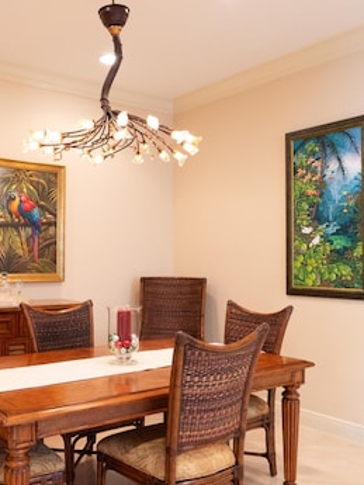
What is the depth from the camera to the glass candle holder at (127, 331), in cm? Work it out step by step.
Opposite edges: (125, 306), (123, 364)
Real size parallel to the image plane: about 30.7 cm
Size in the image = sqrt((125 - 123)^2 + (364 - 306)^2) = 58 px
Focal length: about 520 px
Distance from the camera = focal length * real size / size in the image = 520 * 30.7 / 58 = 275.2 cm
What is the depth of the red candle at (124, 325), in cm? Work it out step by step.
Opposite edges: (124, 308), (123, 341)
Real size parallel to the image plane: about 16.8 cm
Size in the image = sqrt((124 - 123)^2 + (341 - 308)^2) = 33 px
Distance from the camera = focal length * real size / size in the image = 520 * 16.8 / 33 = 264.7 cm
